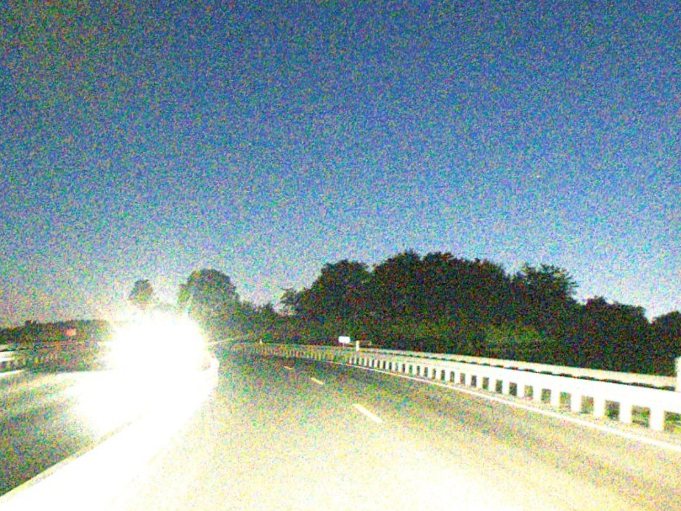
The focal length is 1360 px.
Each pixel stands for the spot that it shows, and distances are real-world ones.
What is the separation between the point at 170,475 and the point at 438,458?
12.5 feet

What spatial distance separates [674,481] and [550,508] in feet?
9.50

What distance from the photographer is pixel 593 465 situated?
16063 mm

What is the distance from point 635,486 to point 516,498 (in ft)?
6.31

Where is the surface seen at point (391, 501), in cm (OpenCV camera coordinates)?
(47, 213, 1228)

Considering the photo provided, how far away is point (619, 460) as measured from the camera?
54.8 ft

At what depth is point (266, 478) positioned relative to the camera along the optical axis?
14.0m

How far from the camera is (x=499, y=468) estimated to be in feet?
51.1

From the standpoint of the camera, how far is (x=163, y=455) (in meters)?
16.6

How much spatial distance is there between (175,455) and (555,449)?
5.09 m

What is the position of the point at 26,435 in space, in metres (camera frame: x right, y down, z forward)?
(-4.48, 2.45, 19.27)

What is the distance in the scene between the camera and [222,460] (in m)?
16.1

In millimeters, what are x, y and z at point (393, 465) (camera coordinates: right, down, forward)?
(615, 2316, 15576)

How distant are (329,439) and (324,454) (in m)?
2.22

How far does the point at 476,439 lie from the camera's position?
64.5 ft

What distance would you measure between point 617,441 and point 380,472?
5.98m

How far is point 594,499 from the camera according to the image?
499 inches

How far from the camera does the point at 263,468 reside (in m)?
15.1
